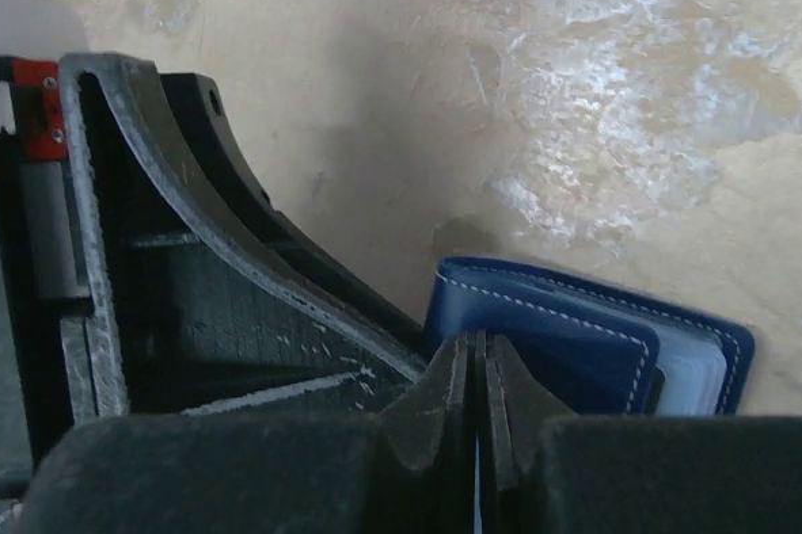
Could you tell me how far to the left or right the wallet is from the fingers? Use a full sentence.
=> To line the gripper up with the wallet, it needs to move 3.7 cm to the right.
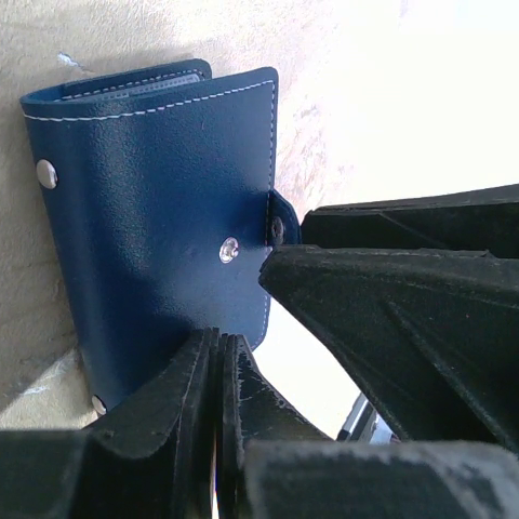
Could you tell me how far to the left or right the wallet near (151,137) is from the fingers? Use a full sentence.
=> To line the gripper up with the wallet, it needs to move 1.4 cm to the left.
